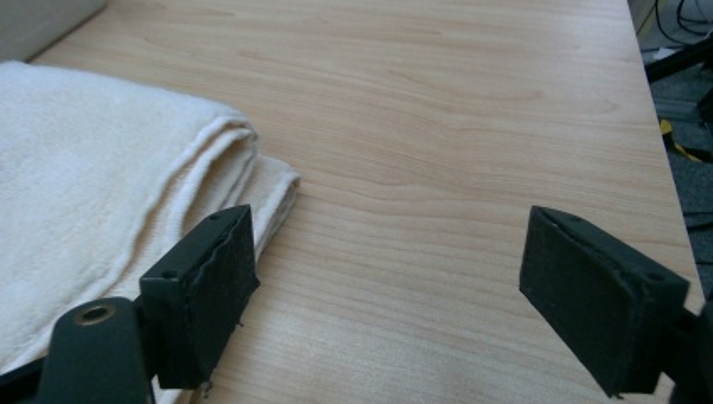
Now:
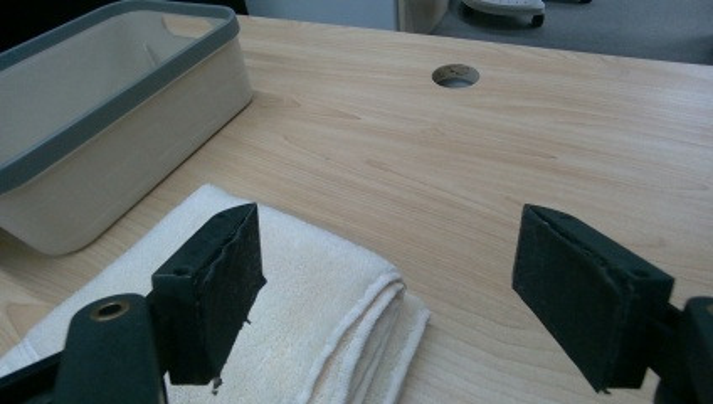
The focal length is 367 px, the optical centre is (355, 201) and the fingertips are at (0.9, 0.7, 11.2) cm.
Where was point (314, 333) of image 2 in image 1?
[137, 190]
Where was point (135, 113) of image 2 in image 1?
out of view
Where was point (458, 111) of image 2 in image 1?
[342, 1]
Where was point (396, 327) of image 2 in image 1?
[250, 185]
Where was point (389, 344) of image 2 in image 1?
[240, 201]
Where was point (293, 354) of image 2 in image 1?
[112, 218]
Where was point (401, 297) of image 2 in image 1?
[251, 147]
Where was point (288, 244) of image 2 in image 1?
[107, 101]
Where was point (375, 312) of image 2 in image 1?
[211, 153]
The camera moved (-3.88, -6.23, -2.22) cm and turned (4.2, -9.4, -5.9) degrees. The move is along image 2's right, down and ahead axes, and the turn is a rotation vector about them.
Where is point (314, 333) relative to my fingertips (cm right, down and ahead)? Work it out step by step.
Same point in image 1: (137, 190)
Lens distortion: small
Corrected for the turn = (137, 190) rotated by (-4.2, 9.4, 5.9) degrees = (213, 199)
Shift in y = 199 - 333 = -134 px
Pixels from centre = 199 - 201 = -2 px
Depth = (focal length * move down - pixels from centre * move ahead) / shift = (367 * (-6.23) - (-2) * (-2.22)) / (-134) = (-2286.41 - 4.44) / (-134) = -2290.85 / (-134) = 17.1 cm
Right of the camera = (x - centre x) * depth / focal length = (314 - 355) * 17.1 / 367 = -1.9 cm
Down from the camera = (y - centre y) * depth / focal length = (333 - 201) * 17.1 / 367 = 6.2 cm
From the fingertips = (right, down, depth) - fingertips = (-1.9, 6.2, 17.1) - (0.9, 0.7, 11.2) = (-2.8, 5.5, 5.9) cm
Between the fingers? no
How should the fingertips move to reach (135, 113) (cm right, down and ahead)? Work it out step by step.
Same point in image 1: out of view, so can't triangulate
Depth by eye ≈ 27.7 cm
Right of the camera ≈ -16.8 cm
Down from the camera ≈ -6.7 cm
From the fingertips = (right, down, depth) - fingertips = (-16.8, -6.7, 27.7) - (0.9, 0.7, 11.2) = (-17.7, -7.4, 16.5) cm
Between the fingers? no
